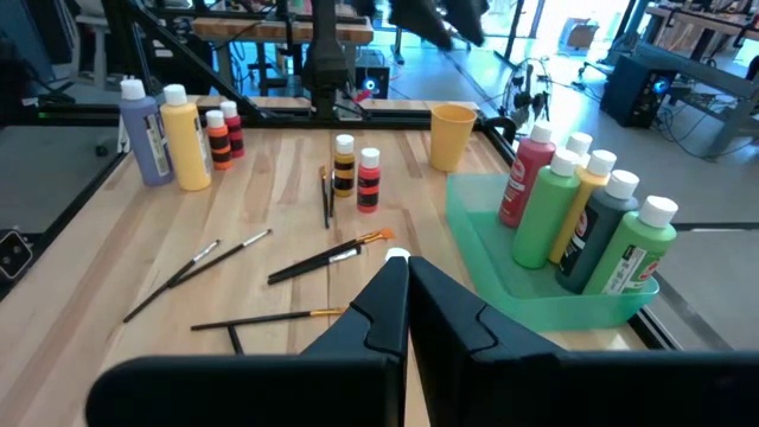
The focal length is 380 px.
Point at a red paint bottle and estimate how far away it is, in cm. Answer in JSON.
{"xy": [368, 195], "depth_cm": 57.9}
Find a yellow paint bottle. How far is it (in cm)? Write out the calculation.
Location: (594, 173)
Endpoints: (550, 260), (605, 150)
Span in the image = √((605 − 550)² + (260 − 150)²) = 123 px
True span ≈ 15.3 cm
Depth = focal length × true span ÷ span in the image = 380 × 15.3 ÷ 123 = 47.3 cm
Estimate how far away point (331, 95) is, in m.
0.806
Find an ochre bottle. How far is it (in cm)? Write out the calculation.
Location: (344, 141)
Endpoints: (343, 134), (343, 196)
Span in the image = 196 − 134 = 62 px
True span ≈ 10.0 cm
Depth = focal length × true span ÷ span in the image = 380 × 10.0 ÷ 62 = 61.3 cm
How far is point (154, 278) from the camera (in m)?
0.459
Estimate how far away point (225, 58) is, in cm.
169.9
